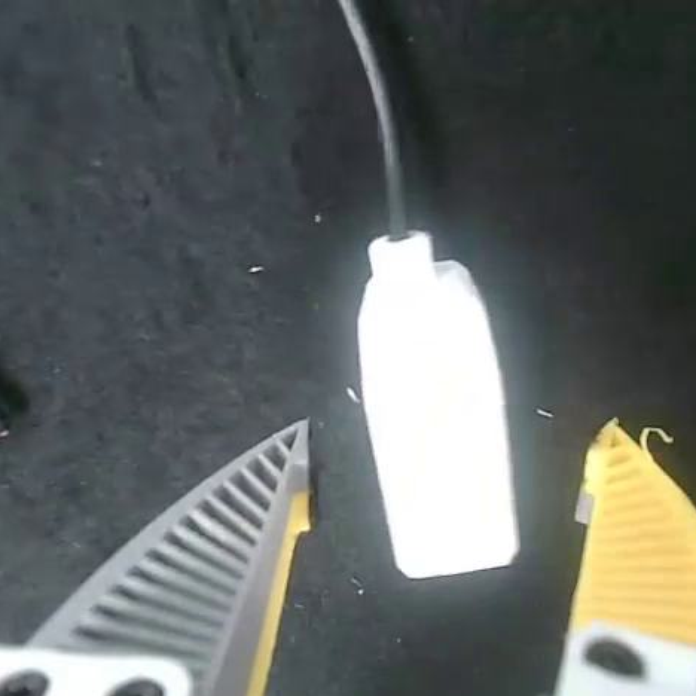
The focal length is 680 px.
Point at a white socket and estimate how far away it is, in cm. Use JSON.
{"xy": [435, 432], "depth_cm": 11.8}
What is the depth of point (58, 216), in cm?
12.6
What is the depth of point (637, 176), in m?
0.124
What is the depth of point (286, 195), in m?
0.125
